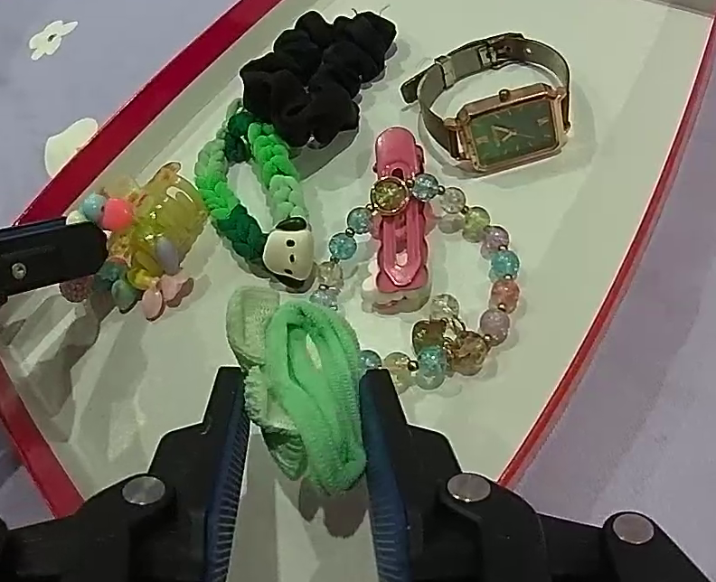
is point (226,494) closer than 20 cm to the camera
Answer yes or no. yes
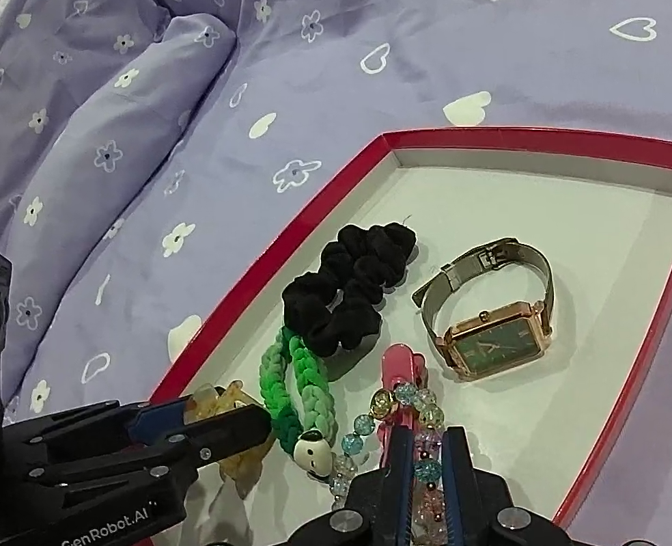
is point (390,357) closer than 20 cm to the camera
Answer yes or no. yes
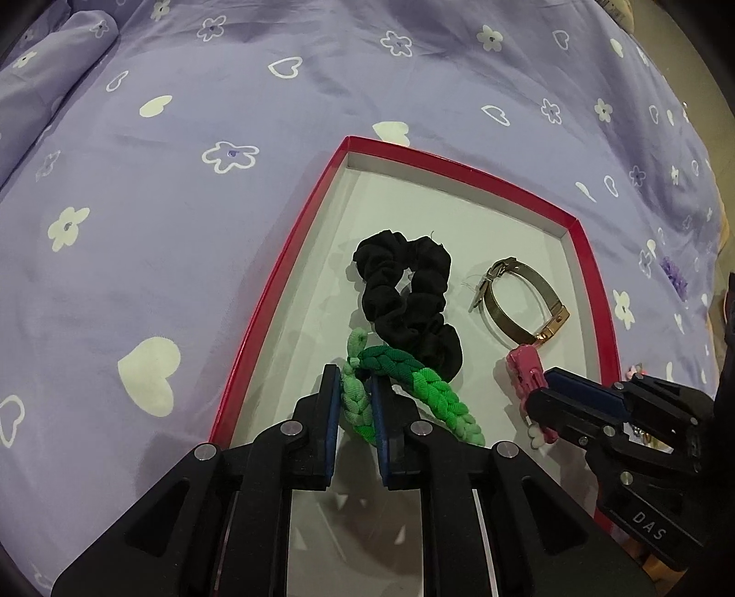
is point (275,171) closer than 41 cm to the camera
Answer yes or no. yes
